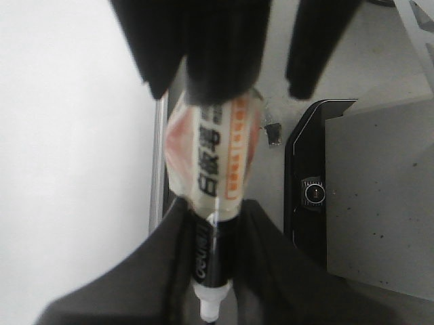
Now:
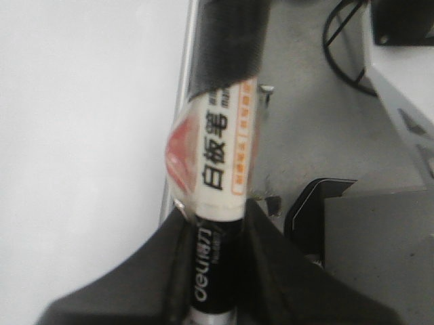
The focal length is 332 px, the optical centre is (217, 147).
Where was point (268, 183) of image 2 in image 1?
[268, 111]
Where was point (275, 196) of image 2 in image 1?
[275, 123]
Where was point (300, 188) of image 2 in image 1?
[300, 112]
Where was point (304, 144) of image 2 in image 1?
hidden
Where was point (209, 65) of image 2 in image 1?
moved
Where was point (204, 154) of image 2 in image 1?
moved
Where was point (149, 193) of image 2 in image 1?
[136, 119]
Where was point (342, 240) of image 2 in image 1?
[343, 159]
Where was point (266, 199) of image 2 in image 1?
[266, 127]
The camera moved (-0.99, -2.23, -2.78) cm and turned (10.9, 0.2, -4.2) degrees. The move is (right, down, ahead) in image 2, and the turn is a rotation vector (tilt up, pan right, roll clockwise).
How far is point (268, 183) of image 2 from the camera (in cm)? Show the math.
In image 1: (268, 111)
Lens distortion: small
With the camera's turn undone = (268, 111) rotated by (-10.9, -0.2, 4.2) degrees = (267, 178)
Disparity in y = 178 − 183 = -5 px, too small to triangulate
Depth by eye ≈ 110.0 cm
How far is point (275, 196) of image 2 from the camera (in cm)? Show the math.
In image 1: (275, 123)
Lens distortion: small
With the camera's turn undone = (275, 123) rotated by (-10.9, -0.2, 4.2) degrees = (273, 191)
Disparity in y = 191 − 196 = -5 px, too small to triangulate
Depth by eye ≈ 107.8 cm
